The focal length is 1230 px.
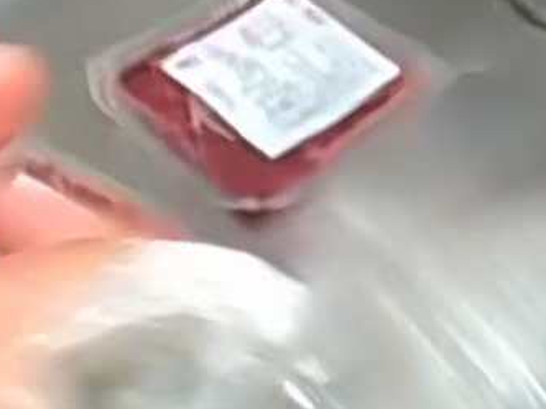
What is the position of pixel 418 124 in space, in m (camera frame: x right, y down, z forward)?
(0.083, -0.046, 0.699)

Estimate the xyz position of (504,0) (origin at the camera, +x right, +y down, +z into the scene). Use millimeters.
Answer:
(143, -127, 755)

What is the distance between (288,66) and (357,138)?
0.07 metres

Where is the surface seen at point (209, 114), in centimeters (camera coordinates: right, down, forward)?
(-3.5, -5.1, 71.3)

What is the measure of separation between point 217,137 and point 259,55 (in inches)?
2.63

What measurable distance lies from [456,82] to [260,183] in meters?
0.13

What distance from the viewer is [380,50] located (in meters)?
0.73

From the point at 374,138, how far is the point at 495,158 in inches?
2.89

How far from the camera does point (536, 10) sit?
74.5 centimetres

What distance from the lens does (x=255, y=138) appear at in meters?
0.70

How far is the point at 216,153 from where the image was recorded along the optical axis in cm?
69.6

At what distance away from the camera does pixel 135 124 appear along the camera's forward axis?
2.357ft

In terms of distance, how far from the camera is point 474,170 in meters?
0.71

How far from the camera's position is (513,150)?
70.8cm

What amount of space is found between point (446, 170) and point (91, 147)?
206 millimetres

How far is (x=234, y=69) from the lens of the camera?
73.3 cm

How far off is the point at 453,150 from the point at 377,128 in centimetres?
4.7

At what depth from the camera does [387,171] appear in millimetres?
700
